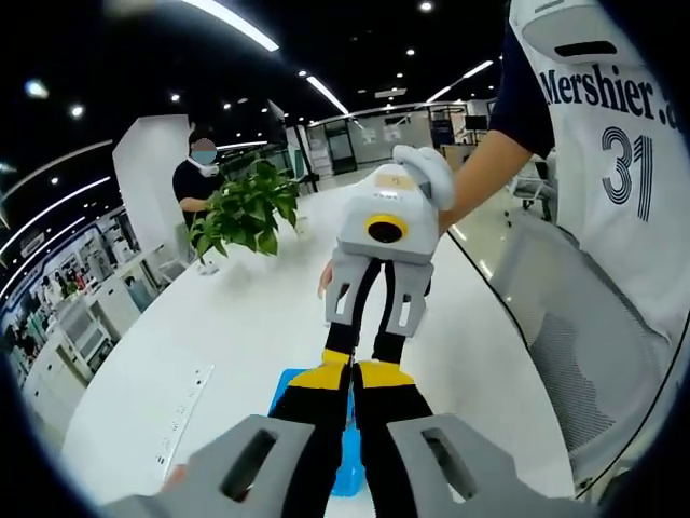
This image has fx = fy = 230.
The camera is separated from the spot at [345, 138] by 18 ft.
The camera is separated from the spot at [315, 160] by 19 ft.
The camera is separated from the potted plant at [246, 210] by 2 ft.
The camera is separated from the spot at [475, 230] by 8 ft.
The camera is separated from the person at [199, 178] by 4 ft.
The camera is separated from the spot at [515, 234] by 1 ft.
Of the two, the spot at [214, 193] and the spot at [242, 318], the farther is the spot at [214, 193].
